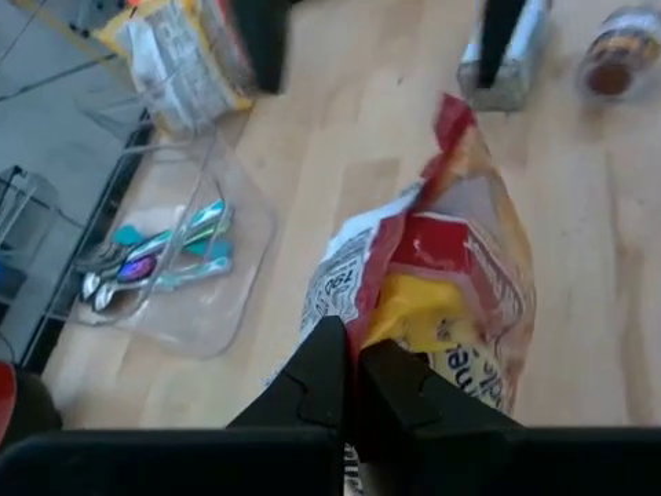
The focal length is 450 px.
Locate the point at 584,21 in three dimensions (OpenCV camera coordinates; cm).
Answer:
(19.7, -17.7, 36.4)

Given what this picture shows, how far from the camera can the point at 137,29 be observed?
44.4 centimetres

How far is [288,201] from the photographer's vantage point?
1.320 ft

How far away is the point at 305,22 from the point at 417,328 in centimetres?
53.5

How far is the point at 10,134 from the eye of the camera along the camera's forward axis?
3.243 meters

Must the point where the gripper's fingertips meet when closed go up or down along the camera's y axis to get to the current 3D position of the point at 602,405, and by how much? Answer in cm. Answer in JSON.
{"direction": "down", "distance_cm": 6.0}

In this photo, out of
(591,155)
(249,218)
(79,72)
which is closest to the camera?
(591,155)

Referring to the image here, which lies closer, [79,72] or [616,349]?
[616,349]

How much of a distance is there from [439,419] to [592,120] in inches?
12.75

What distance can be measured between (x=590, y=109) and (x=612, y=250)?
11.2 centimetres

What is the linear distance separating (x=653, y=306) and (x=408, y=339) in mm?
215

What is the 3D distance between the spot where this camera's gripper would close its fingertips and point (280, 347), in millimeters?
229

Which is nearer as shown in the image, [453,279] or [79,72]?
[453,279]

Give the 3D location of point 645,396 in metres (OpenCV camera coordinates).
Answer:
(0.154, 0.073, 0.229)

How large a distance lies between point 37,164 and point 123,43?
9.452ft

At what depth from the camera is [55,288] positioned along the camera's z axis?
0.460 m

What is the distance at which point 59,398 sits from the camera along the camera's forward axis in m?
0.399

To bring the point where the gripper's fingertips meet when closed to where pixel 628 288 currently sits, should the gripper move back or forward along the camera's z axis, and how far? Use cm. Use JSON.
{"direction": "forward", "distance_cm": 14.6}

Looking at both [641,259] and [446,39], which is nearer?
[641,259]

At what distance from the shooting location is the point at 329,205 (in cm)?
37.9

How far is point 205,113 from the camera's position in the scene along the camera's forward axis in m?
0.487

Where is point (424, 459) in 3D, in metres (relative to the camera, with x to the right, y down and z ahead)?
(0.011, 0.025, 0.053)

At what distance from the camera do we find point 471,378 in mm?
109

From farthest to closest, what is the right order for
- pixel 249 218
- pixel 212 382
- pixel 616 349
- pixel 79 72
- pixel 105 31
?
pixel 79 72 > pixel 105 31 > pixel 249 218 > pixel 212 382 > pixel 616 349

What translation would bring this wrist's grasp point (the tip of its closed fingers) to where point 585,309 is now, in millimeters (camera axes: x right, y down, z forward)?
(141, 14, 150)

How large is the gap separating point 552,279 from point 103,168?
49.8 centimetres

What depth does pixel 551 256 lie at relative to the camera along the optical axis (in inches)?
11.11
